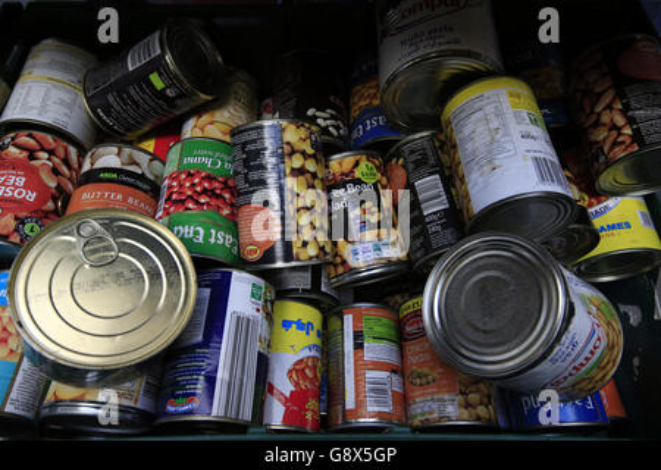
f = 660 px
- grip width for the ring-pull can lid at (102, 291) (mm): 105
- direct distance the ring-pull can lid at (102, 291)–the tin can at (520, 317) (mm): 235
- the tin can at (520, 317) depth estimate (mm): 364
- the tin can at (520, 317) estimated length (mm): 117
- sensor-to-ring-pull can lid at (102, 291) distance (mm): 374
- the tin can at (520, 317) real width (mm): 78
